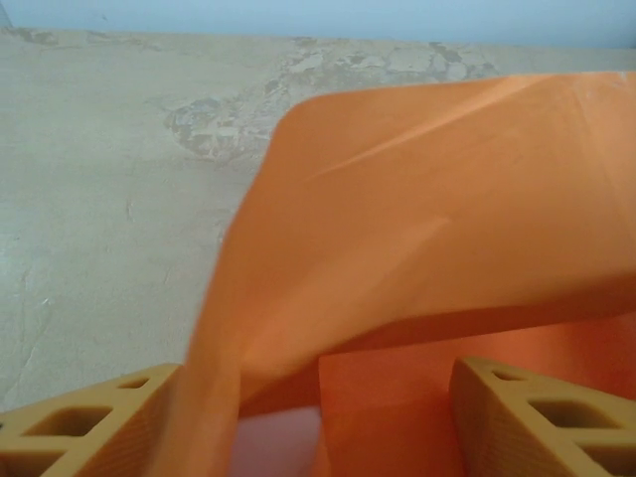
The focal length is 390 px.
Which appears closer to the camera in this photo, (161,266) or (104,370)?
(104,370)

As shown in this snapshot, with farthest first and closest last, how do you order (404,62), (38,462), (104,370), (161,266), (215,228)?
1. (404,62)
2. (215,228)
3. (161,266)
4. (104,370)
5. (38,462)

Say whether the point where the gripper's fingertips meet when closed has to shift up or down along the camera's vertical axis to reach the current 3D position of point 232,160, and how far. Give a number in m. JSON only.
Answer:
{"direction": "up", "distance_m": 0.098}

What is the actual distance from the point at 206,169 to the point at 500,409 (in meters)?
0.289

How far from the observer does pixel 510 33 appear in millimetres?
555

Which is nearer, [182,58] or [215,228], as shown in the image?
[215,228]

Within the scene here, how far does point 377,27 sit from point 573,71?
0.261m

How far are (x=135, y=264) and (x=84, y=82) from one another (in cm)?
20.9

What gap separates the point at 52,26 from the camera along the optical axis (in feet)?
1.440

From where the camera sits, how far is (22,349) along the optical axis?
0.727 ft

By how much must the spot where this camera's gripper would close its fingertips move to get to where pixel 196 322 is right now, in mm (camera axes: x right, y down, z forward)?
(-75, 20, 151)

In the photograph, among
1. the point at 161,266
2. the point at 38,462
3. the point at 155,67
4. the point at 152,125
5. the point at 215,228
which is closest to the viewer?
the point at 38,462

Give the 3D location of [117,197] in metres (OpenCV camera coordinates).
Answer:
(-0.148, -0.029, 0.290)

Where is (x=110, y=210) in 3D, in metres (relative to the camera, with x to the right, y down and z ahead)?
(-0.149, -0.019, 0.283)

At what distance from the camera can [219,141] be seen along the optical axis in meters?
0.337

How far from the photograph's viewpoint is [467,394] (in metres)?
0.085

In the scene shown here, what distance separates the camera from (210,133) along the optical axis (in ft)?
1.119

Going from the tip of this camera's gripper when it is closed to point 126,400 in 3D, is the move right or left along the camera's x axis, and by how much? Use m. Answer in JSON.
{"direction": "left", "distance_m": 0.036}

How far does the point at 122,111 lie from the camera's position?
1.120ft

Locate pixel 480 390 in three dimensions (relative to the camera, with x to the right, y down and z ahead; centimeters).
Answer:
(3.4, 3.1, 7.8)

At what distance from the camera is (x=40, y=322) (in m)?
0.231

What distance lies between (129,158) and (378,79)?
26.8 centimetres

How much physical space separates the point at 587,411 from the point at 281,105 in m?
0.355

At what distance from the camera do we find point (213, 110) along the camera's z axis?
1.173ft

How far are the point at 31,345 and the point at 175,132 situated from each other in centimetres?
19.6

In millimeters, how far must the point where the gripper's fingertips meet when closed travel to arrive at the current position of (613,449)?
57

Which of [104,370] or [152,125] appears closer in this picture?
[104,370]
